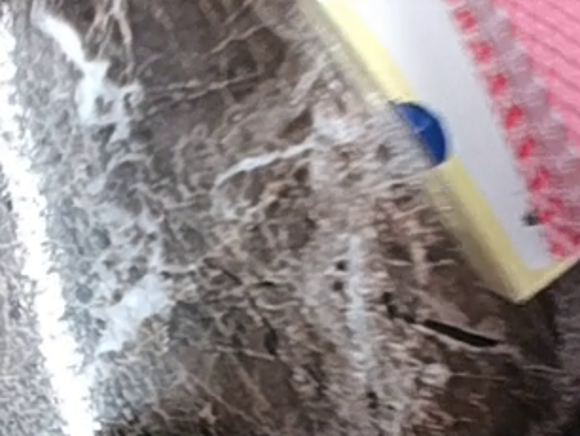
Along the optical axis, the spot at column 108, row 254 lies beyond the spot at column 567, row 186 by 0.027 m.
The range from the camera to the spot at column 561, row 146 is 0.090 m.
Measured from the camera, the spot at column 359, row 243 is 0.122 m away.
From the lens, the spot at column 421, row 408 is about 0.124 m away.
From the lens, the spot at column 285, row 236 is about 0.121 m away.
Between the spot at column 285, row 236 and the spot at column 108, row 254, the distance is 0.033 m.
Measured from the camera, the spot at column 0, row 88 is 0.117 m away.
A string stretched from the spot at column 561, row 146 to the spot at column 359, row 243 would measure 0.045 m.
